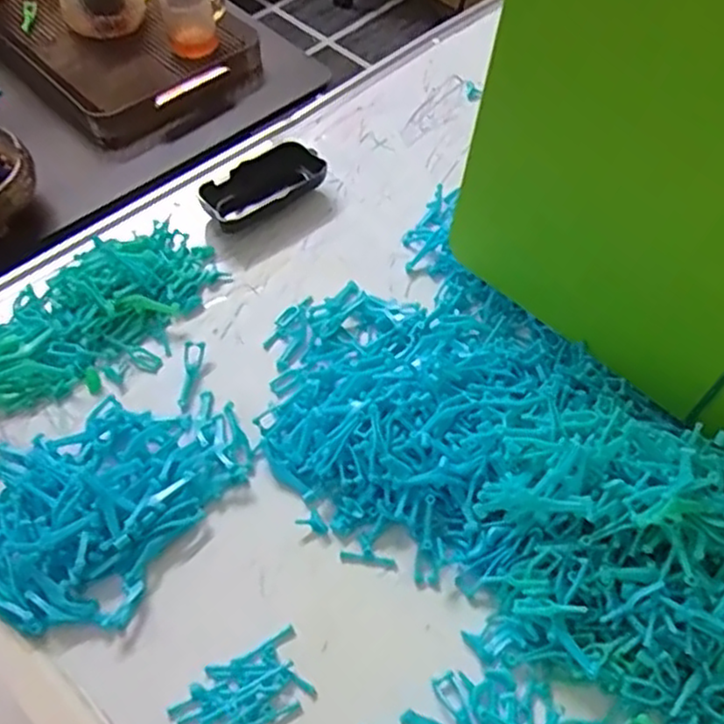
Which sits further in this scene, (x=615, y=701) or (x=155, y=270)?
(x=155, y=270)

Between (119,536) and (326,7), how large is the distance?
1570 mm

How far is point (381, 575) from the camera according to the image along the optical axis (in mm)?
418

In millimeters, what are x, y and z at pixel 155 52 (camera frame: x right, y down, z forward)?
(-261, -392, 872)

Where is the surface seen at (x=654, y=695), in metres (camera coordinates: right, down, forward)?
(0.157, 0.179, 0.377)

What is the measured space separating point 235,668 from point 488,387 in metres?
0.232

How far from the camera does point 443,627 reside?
405 mm

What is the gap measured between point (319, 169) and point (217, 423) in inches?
9.44

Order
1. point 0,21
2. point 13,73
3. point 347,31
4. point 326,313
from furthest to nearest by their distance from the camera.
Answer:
point 347,31, point 13,73, point 0,21, point 326,313

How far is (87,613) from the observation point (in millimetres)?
395

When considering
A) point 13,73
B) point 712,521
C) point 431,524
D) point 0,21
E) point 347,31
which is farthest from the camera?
point 347,31

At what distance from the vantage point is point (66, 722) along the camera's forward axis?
1.235 feet

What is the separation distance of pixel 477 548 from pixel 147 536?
196mm

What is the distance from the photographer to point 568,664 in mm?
382

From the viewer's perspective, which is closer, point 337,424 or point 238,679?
point 238,679

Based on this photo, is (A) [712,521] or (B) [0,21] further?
(B) [0,21]

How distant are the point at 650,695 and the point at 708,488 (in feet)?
0.380

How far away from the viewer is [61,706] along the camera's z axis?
0.379 meters

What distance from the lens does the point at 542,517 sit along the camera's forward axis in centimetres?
39.2

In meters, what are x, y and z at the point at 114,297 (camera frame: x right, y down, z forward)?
(-0.179, -0.047, 0.501)

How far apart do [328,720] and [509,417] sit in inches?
8.06

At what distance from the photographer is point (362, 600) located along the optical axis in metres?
0.409

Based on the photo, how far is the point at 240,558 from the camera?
42.0cm
